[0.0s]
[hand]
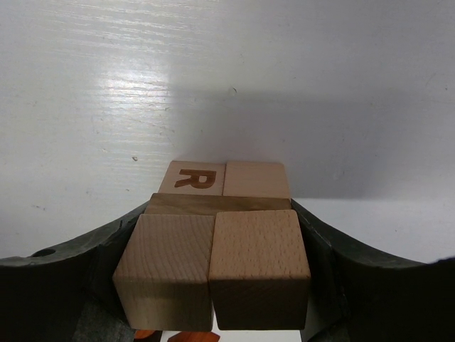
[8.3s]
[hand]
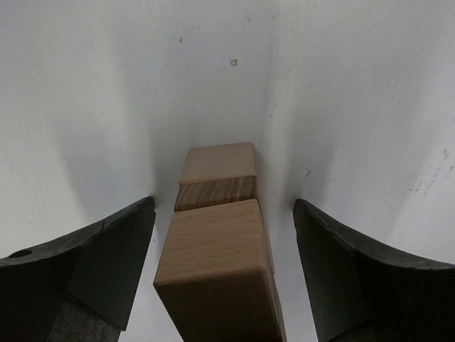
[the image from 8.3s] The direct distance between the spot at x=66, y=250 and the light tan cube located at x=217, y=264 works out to 4 cm.
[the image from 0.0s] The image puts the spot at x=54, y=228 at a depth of 18 cm.
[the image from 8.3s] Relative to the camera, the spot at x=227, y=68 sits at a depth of 12 cm.
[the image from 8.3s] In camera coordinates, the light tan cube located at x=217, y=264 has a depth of 7 cm.
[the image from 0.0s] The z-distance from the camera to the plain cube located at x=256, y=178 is 13 cm.
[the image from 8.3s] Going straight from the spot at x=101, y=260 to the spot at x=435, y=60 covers 15 cm.
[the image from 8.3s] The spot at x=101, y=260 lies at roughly 9 cm from the camera.
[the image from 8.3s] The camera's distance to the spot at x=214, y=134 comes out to 13 cm.
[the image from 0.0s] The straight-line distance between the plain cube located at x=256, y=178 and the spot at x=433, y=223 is 12 cm.
